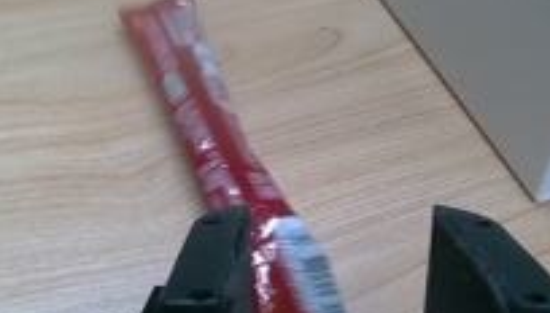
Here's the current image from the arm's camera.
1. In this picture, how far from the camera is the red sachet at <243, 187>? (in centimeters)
approximately 16.3 centimeters
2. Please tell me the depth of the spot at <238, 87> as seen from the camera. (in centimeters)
approximately 20.4 centimeters
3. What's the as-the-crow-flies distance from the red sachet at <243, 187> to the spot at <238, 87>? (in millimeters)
approximately 52 millimeters
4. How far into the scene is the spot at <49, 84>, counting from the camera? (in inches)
approximately 7.7 inches
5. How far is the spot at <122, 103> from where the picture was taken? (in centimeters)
approximately 19.3 centimeters
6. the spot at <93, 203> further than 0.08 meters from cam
yes
